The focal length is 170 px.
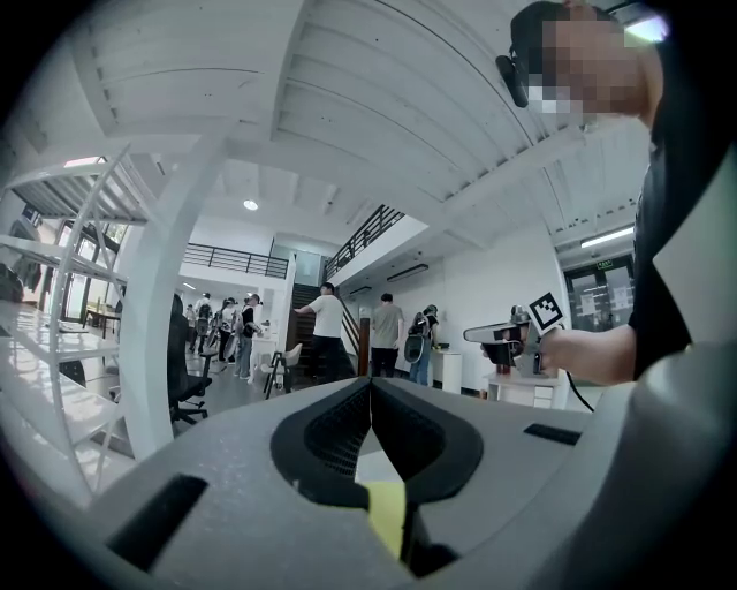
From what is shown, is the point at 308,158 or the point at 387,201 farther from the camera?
the point at 387,201

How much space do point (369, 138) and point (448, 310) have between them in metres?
3.05

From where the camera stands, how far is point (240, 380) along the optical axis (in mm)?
2352

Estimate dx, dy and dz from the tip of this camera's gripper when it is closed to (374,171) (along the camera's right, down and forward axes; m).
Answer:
(0.067, -1.251, 1.425)

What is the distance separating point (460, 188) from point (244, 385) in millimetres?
4085

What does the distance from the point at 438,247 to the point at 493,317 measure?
1594 millimetres

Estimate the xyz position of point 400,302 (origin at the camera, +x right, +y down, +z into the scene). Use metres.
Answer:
(0.848, 0.303, 4.425)

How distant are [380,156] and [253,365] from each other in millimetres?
3357

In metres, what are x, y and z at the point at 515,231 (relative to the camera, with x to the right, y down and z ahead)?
(2.378, -0.962, 2.212)

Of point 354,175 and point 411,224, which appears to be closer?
point 354,175

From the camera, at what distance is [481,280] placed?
8.816 ft

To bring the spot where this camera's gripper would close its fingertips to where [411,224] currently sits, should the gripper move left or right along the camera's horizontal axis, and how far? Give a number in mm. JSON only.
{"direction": "right", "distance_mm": 633}

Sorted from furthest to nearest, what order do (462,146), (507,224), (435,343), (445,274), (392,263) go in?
1. (392,263)
2. (445,274)
3. (435,343)
4. (507,224)
5. (462,146)

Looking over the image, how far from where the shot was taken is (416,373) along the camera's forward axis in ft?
8.91

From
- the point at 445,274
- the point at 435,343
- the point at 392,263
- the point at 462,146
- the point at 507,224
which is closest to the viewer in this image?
the point at 462,146

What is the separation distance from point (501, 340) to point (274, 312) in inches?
173.26

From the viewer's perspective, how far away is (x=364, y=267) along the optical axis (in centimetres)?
360.5

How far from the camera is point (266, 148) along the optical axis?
1.06 m

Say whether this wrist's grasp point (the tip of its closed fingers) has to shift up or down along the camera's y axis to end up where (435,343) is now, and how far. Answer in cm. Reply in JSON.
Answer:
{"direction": "down", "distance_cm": 94.9}

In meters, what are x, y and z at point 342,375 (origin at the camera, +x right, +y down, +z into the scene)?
(-0.486, 1.661, 3.197)

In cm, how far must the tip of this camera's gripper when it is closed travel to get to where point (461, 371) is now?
297.4

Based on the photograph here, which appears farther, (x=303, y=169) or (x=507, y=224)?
(x=507, y=224)

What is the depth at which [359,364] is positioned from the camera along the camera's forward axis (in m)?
3.16

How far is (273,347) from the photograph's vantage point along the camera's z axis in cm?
259.6

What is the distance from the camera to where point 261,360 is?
2.45 meters

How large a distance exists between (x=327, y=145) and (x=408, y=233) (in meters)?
1.57

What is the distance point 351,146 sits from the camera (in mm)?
1331
